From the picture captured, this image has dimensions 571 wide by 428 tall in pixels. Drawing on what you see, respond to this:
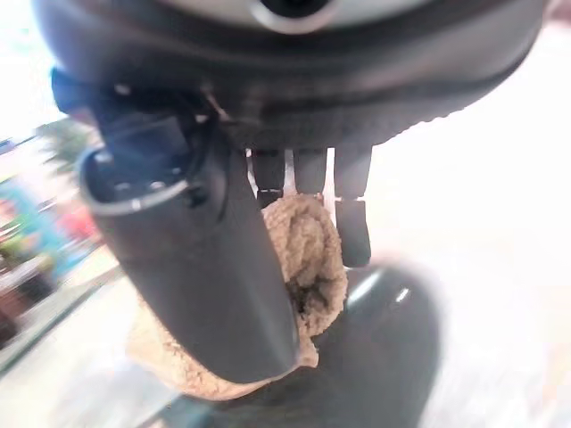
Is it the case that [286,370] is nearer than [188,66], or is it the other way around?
[188,66]

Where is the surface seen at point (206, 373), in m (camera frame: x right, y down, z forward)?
(-0.026, 0.050, 0.090)

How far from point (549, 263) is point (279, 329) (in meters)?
0.145

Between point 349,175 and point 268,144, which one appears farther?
point 349,175

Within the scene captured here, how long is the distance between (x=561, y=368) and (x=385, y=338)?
0.066 meters

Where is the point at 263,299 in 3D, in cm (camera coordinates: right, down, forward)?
(-0.5, 2.0, 7.1)

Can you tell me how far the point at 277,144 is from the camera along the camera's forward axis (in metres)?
0.065

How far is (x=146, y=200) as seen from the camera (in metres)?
0.051

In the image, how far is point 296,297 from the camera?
101mm

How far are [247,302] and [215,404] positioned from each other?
0.116 meters

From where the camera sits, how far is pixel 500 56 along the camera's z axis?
45 millimetres

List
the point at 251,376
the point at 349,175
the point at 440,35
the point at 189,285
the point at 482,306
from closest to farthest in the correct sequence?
the point at 440,35 < the point at 189,285 < the point at 251,376 < the point at 349,175 < the point at 482,306

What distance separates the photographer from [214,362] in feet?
0.262

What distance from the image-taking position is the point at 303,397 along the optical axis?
0.430ft

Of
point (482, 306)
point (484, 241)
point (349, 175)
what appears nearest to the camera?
point (349, 175)

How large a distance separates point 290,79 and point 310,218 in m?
0.053

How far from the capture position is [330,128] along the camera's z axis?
0.060m

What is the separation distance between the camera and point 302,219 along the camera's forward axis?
0.093m

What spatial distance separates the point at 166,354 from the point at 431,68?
10.9 cm

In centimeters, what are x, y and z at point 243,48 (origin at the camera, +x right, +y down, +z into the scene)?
(-0.6, -2.8, 4.2)

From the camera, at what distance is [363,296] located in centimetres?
15.9

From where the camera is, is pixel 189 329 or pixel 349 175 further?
pixel 349 175
